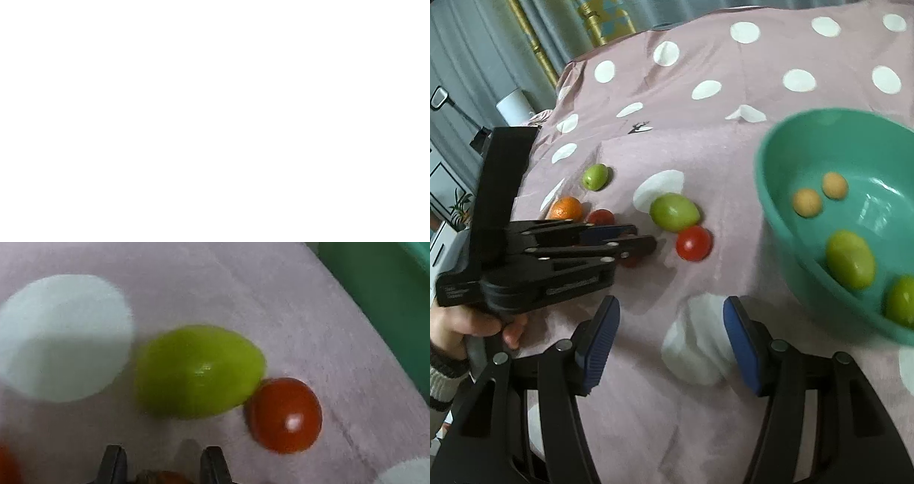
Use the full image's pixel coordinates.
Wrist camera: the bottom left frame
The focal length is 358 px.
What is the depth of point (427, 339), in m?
0.125
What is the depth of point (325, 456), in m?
0.134
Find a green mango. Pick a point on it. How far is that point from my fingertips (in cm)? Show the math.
Where the fingertips would meet: pixel (163, 457), depth ≈ 13.1 cm
Green mango: pixel (199, 372), depth ≈ 12.1 cm
Ahead = object depth - fingertip depth = 12.1 - 13.1 = -1.0 cm
Right of the fingertips ≈ 1.2 cm
Down from the fingertips ≈ -3.2 cm
Distance = √(ahead² + right² + down²) = √((-1.0)² + 1.2² + (-3.2)²) = 3.6 cm
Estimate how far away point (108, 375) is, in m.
0.149
